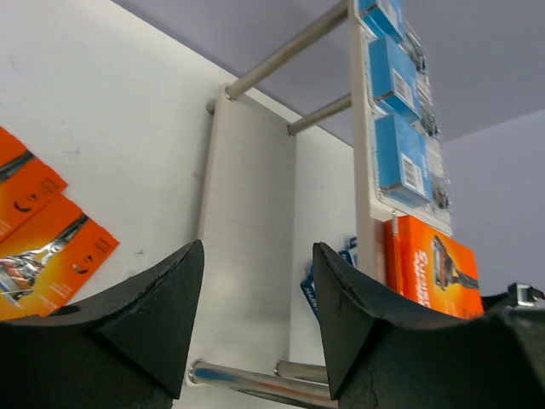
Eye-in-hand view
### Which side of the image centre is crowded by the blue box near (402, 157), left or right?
right

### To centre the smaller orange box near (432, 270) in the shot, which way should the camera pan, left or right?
right

